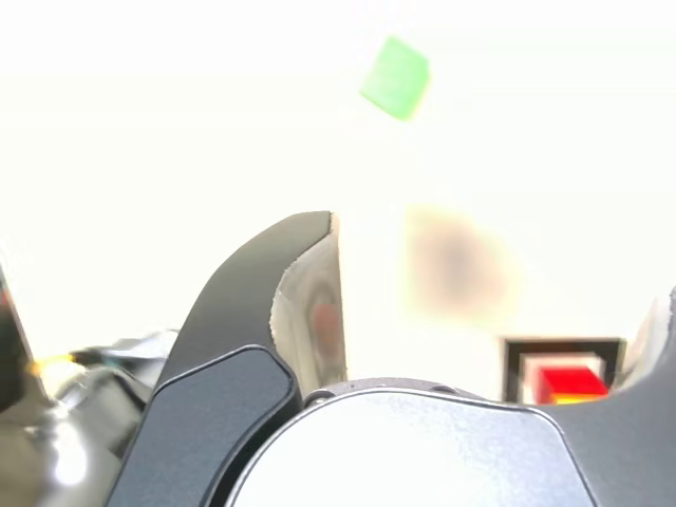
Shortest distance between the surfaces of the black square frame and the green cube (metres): 0.203
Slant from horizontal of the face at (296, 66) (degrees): 0
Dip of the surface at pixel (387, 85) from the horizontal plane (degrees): 0
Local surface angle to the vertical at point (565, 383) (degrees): 6
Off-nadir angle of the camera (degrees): 20
